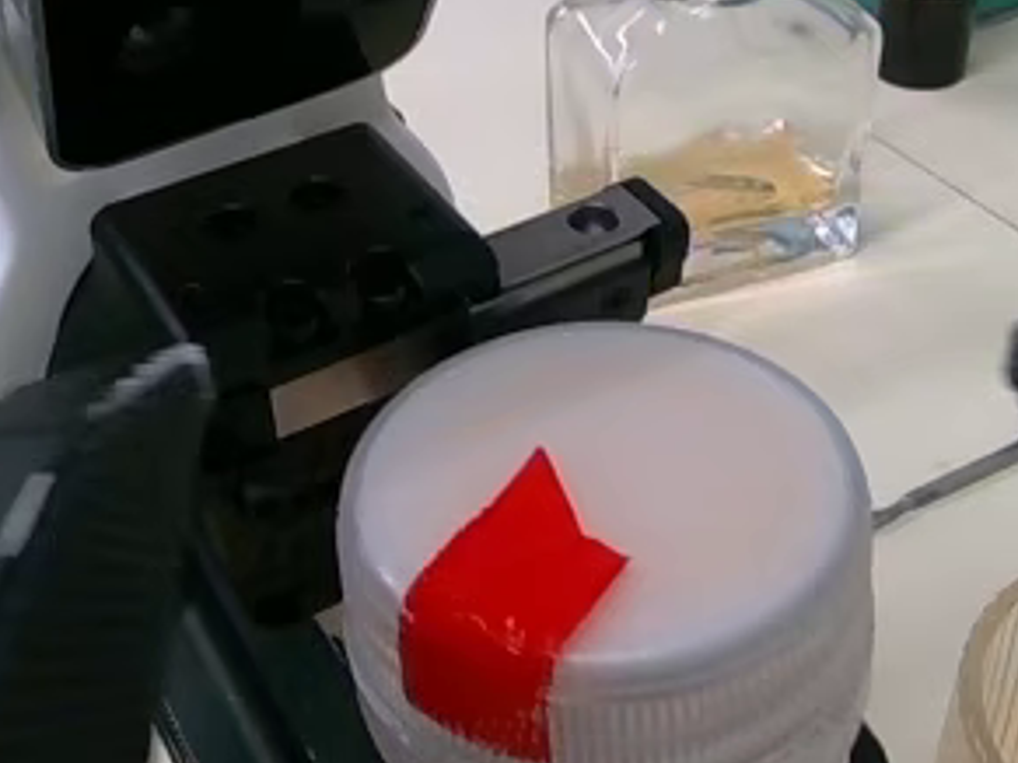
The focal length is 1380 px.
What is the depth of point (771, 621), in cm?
9.1
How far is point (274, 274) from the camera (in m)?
0.134
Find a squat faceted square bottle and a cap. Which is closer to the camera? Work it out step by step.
Squat faceted square bottle: pixel (715, 78), depth ≈ 40.9 cm
Cap: pixel (606, 610), depth ≈ 9.0 cm
Compare the depths: 9.0 < 40.9
Closer: cap
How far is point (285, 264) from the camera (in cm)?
13.5
